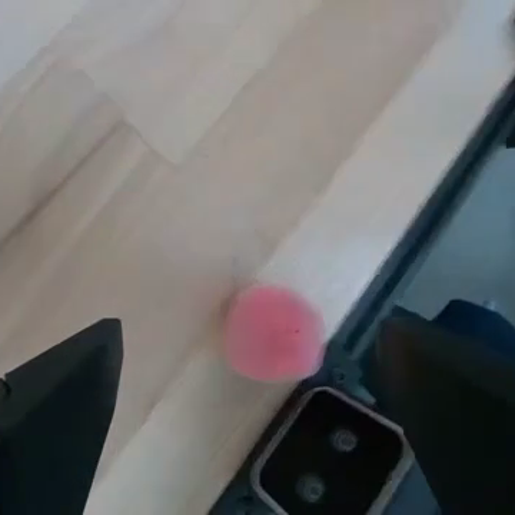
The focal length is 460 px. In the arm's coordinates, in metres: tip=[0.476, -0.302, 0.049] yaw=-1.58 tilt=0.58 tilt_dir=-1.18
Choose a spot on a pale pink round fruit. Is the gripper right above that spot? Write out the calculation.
Pale pink round fruit: at (273, 324)
Going straight down, the gripper lands at: (174, 307)
Error right in the picture ≈ 0.023 m
Error up in the picture ≈ -0.004 m
Picture right, in the arm's axes = (cos(yaw), sin(yaw)) = (cos(-1.58), sin(-1.58)) = (-0.009, -1.000)
Picture up, in the arm's axes = (-sin(yaw), cos(yaw)) = (1.000, -0.009)
Move = error right × picture right + error up × picture up = 0.023 × (-0.009, -1.000) + (-0.004) × (1.000, -0.009) = (-0.004, -0.023) m
Target = tip + move = (0.476, -0.302) + (-0.004, -0.023) = (0.472, -0.325) m
Length of the move = √((-0.004)² + (-0.023)²) = 0.023 m
Lined up (within 0.02 m)? 0.023 ≥ 0.02, so no
